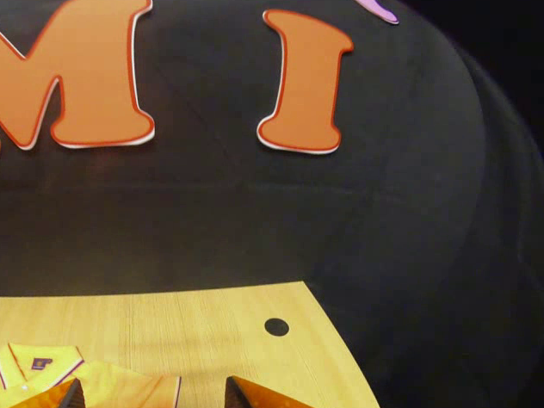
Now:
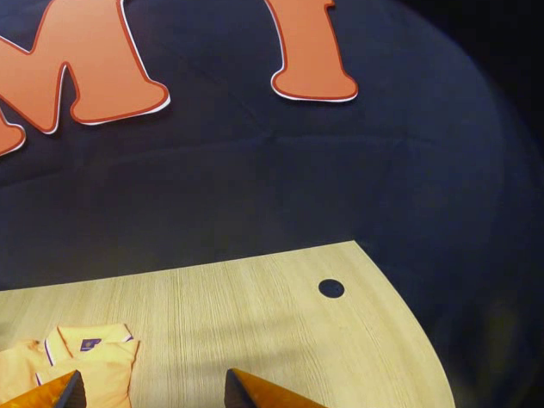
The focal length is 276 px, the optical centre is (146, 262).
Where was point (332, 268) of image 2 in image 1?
[279, 308]
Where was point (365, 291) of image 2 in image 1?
[309, 331]
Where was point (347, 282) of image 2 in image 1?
[292, 322]
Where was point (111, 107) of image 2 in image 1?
[93, 132]
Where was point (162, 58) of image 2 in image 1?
[157, 87]
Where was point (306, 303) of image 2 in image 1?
[251, 339]
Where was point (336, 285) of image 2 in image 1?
[282, 324]
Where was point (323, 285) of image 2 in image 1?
[269, 323]
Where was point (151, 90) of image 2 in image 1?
[137, 121]
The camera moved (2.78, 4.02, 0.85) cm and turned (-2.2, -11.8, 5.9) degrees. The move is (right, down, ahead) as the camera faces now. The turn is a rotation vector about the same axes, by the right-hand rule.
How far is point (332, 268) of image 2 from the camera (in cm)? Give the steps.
Match in image 1: (279, 308)
Lens distortion: too large to triangulate
Depth ≈ 49.6 cm
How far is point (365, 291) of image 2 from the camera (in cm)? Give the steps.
Match in image 1: (309, 331)
Lens distortion: too large to triangulate
Depth ≈ 41.6 cm
